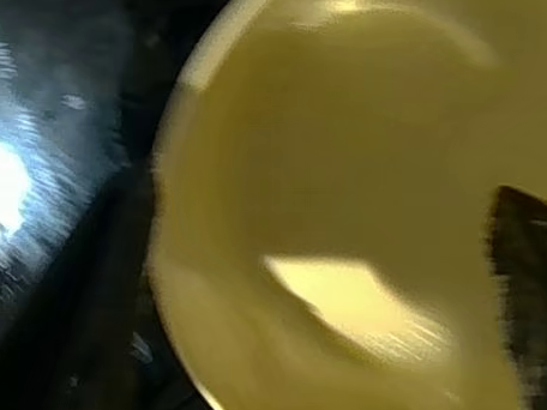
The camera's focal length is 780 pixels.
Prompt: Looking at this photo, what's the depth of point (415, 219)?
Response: 18.8 cm.

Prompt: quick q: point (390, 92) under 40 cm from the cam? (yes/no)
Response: Yes.

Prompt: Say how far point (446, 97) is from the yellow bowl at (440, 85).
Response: 0.3 cm.

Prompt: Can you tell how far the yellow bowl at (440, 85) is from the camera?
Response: 18.1 cm.

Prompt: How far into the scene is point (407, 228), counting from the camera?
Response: 18.8 cm.

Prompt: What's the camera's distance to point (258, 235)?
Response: 18.7 cm.

